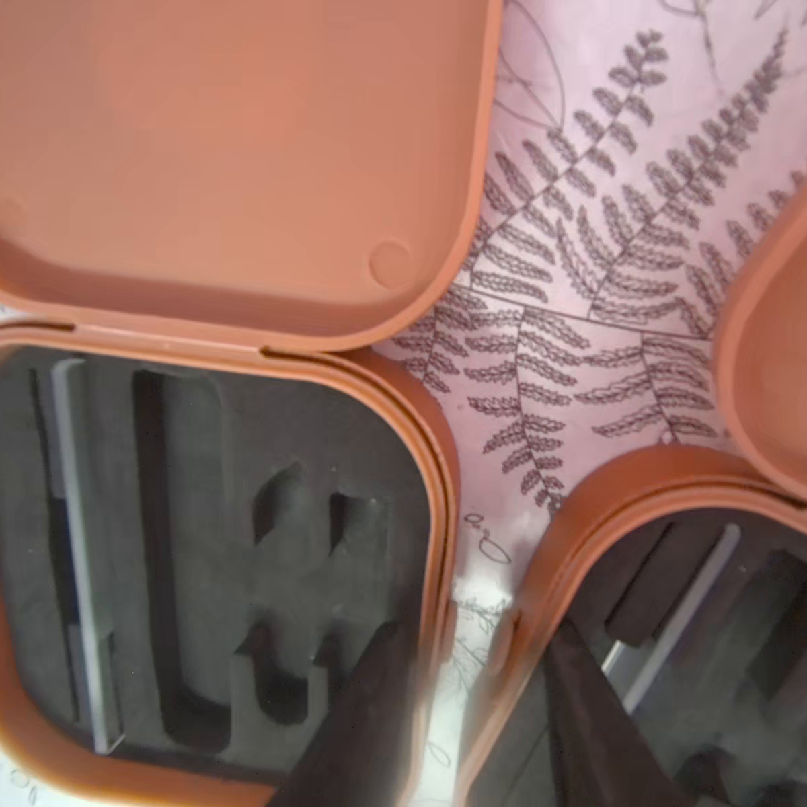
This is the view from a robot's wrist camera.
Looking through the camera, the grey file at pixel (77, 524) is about 0.095 m away.
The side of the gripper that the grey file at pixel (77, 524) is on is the left.
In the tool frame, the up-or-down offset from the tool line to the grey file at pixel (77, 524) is 0.023 m up.
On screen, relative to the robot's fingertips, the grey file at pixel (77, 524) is higher.
